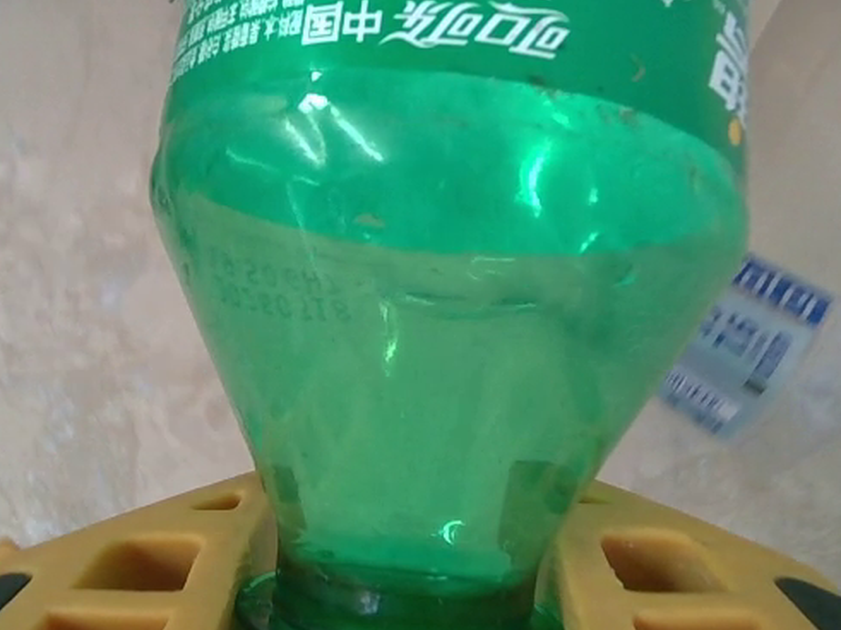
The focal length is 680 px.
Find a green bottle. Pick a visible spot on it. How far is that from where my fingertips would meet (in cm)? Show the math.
Where the fingertips would meet: at (400, 499), depth ≈ 9.4 cm
Green bottle: at (446, 175), depth ≈ 4.9 cm
Ahead = object depth - fingertip depth = 4.9 - 9.4 = -4.5 cm
Right of the fingertips ≈ 0.3 cm
Down from the fingertips ≈ -4.0 cm
Distance = sqrt(ahead^2 + right^2 + down^2) = sqrt((-4.5)^2 + 0.3^2 + (-4.0)^2) = 6.0 cm
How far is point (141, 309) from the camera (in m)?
0.306
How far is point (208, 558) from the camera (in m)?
0.067
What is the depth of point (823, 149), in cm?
35.5
